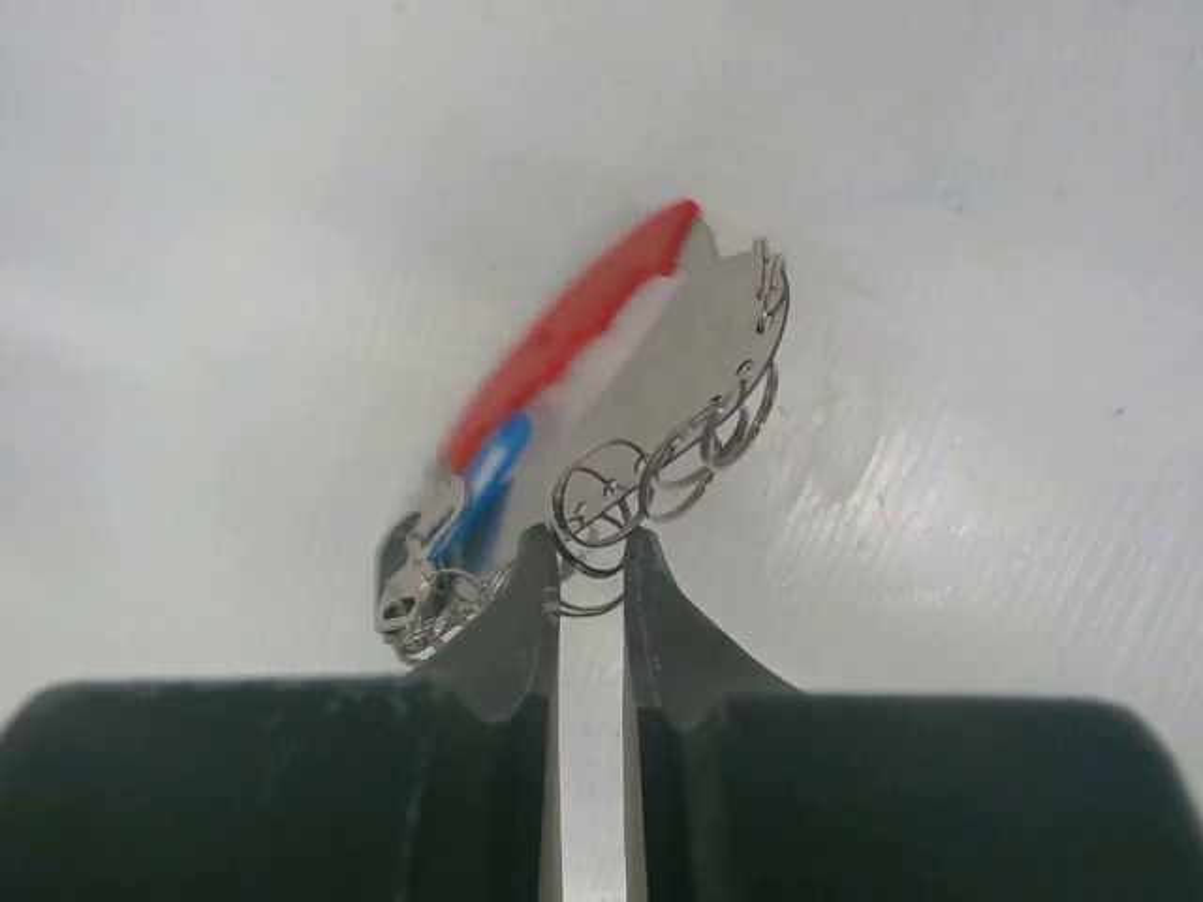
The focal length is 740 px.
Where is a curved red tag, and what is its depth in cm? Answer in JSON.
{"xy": [564, 339], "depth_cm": 21.9}
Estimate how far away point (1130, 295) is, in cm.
21.3
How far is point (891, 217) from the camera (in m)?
0.219
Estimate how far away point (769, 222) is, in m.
0.224
